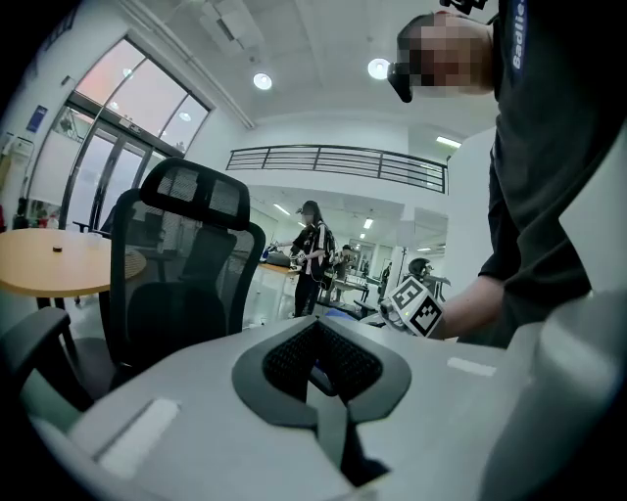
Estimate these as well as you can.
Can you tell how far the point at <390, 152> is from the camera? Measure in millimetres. 2919 mm
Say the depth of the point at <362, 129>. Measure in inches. 123.1 in
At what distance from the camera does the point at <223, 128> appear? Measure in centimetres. 334.6 cm
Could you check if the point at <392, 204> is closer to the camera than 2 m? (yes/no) No
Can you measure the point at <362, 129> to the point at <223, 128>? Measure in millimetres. 4019 mm
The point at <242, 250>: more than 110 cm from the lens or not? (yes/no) No
